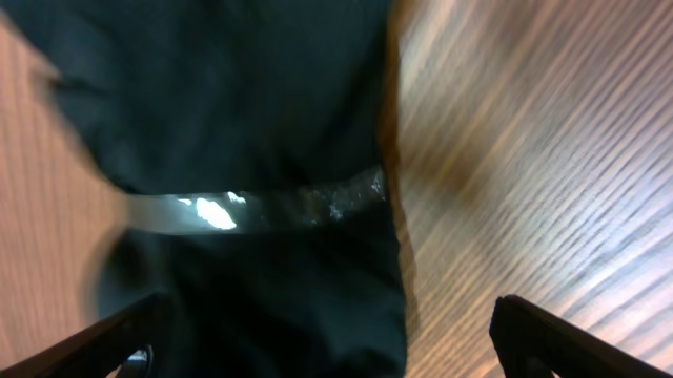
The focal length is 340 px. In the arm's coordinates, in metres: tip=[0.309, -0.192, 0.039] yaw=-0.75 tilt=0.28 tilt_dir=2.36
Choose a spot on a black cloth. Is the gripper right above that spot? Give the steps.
Black cloth: at (218, 92)
Where the gripper would land: (366, 230)
Error right in the picture ~ -0.060 m
Error up in the picture ~ 0.051 m
Picture right, in the arm's axes = (cos(yaw), sin(yaw)) = (cos(-0.75), sin(-0.75)) = (0.732, -0.682)
Picture up, in the arm's axes = (-sin(yaw), cos(yaw)) = (0.682, 0.732)
Move = error right * picture right + error up * picture up = -0.060 * (0.732, -0.682) + 0.051 * (0.682, 0.732) = (-0.009, 0.078) m
New position = tip + move = (0.309, -0.192) + (-0.009, 0.078) = (0.300, -0.114) m
Length of the move = sqrt((-0.009)**2 + 0.078**2) = 0.079 m
Lined up (within 0.02 m)? 0.079 >= 0.02, so no
